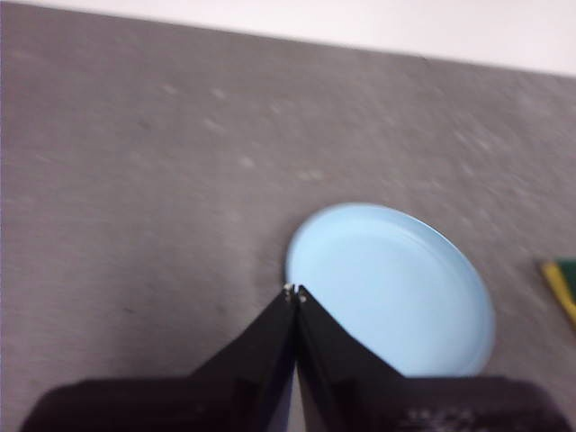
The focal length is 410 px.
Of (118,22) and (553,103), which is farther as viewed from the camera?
(553,103)

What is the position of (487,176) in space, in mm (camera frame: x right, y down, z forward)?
(275, -57, 587)

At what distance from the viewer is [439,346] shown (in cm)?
37.8

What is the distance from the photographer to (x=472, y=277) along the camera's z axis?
17.25 inches

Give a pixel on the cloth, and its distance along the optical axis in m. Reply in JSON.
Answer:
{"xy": [562, 283], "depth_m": 0.448}

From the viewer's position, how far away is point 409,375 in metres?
0.35

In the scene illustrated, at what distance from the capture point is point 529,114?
748 millimetres

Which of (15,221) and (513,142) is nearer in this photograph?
(15,221)

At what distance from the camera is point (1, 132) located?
426 millimetres

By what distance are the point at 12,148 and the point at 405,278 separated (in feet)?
1.39

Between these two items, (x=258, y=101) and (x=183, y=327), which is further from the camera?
(x=258, y=101)

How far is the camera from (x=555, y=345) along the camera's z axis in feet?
1.37

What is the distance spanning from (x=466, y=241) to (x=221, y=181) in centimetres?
29.6

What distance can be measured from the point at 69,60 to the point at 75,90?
0.07 metres

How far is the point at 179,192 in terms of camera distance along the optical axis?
431 millimetres

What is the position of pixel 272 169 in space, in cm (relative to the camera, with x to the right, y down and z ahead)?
(-2.7, -5.6, 48.9)

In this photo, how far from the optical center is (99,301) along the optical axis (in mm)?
334

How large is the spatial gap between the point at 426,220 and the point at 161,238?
1.005ft
